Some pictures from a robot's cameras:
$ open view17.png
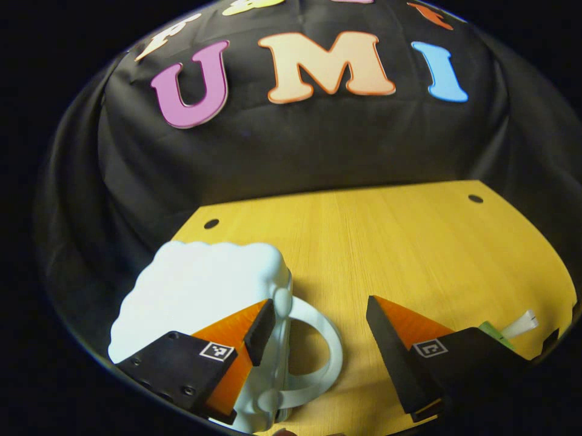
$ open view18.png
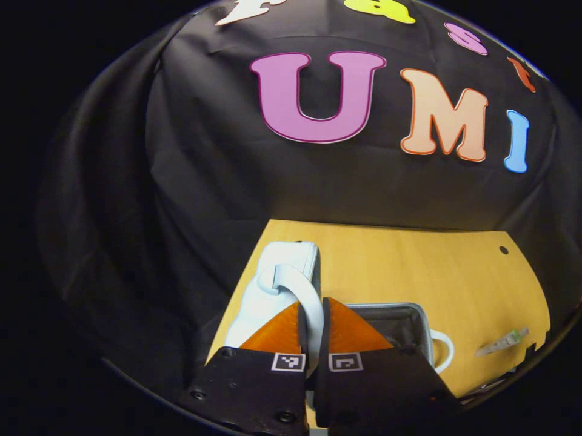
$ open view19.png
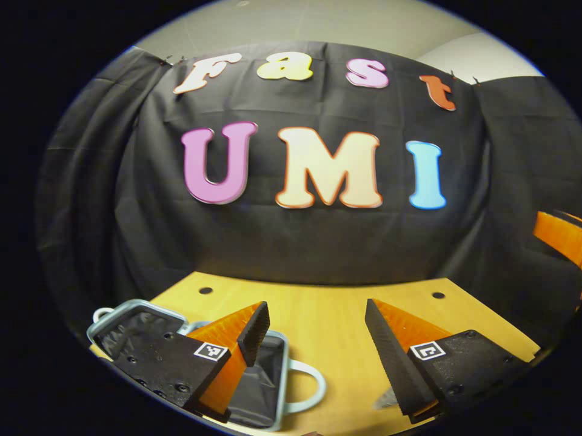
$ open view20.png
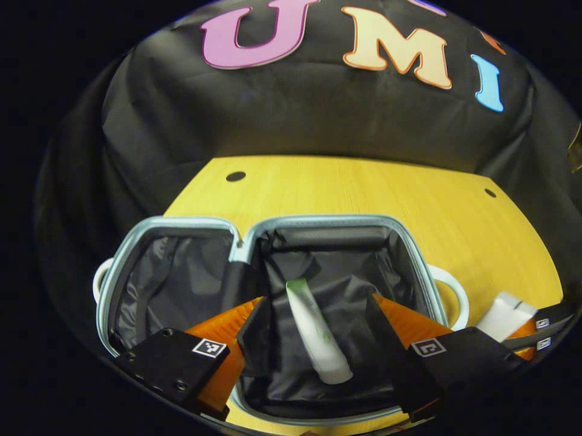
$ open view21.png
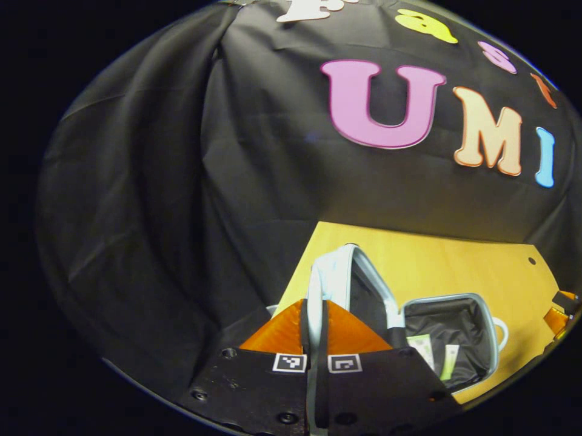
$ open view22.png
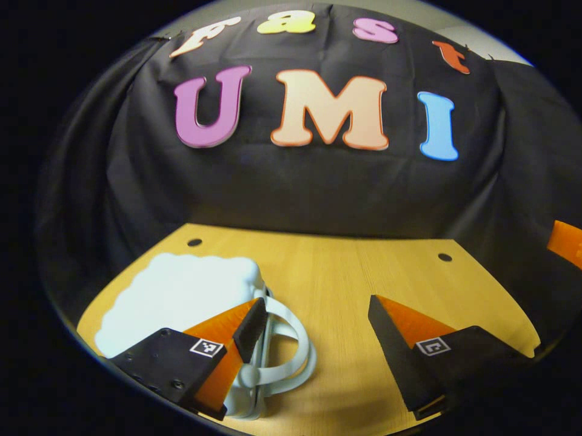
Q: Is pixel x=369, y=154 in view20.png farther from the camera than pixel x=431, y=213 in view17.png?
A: yes
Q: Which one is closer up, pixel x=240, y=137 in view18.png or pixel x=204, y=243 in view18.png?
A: pixel x=240, y=137 in view18.png
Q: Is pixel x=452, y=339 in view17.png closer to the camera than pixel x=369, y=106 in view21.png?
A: yes
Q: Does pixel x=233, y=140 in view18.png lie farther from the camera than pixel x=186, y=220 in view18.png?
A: no
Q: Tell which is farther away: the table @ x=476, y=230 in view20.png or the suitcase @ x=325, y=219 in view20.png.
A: table
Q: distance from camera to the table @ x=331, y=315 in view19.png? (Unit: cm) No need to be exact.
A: 49
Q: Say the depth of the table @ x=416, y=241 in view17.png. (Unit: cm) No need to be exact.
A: 38
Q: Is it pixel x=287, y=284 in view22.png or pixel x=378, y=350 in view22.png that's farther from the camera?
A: pixel x=287, y=284 in view22.png
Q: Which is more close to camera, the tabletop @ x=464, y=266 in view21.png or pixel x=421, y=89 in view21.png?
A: pixel x=421, y=89 in view21.png
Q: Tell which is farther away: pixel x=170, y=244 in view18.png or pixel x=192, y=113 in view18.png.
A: pixel x=170, y=244 in view18.png
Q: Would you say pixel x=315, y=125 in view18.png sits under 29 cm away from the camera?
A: no
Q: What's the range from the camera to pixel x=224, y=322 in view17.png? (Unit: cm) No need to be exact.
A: 11
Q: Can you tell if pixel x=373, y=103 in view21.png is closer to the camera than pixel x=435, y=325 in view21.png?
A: no
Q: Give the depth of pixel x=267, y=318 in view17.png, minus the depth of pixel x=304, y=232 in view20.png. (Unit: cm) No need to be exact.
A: -15
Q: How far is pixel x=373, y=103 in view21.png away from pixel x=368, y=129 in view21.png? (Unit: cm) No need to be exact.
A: 9
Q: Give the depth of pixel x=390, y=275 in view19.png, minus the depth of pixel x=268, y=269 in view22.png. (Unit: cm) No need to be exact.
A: 14
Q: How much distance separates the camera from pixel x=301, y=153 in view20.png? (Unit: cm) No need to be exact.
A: 57
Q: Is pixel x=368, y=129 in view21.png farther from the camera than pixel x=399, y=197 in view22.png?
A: no
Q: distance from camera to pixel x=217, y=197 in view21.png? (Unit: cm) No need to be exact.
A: 69
